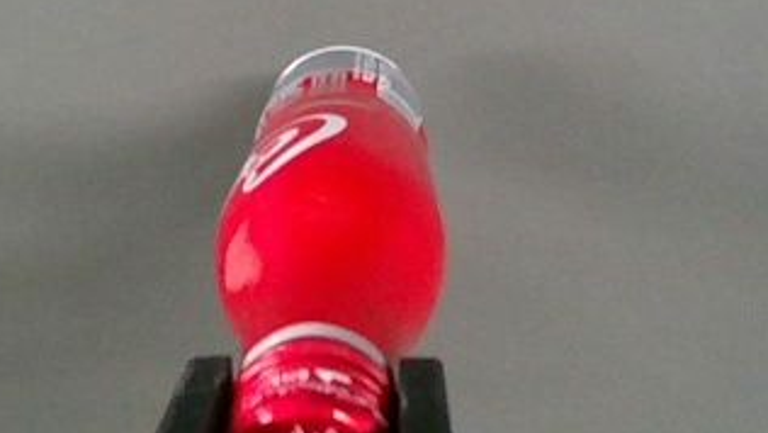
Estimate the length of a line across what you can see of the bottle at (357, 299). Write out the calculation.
Physical span ≈ 4.6 cm
Endpoints: (222, 299), (436, 299)
Apparent span = 436 − 222 = 214 px
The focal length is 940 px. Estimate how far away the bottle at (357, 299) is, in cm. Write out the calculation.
Distance = focal length × physical span ÷ apparent span = 940 × 4.6 ÷ 214 = 20.2 cm
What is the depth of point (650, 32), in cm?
40.8
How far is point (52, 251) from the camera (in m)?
0.427
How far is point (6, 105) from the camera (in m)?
0.410
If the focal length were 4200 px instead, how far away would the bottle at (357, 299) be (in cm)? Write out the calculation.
Distance = focal length × physical span ÷ apparent span = 4200 × 4.6 ÷ 214 = 90.3 cm
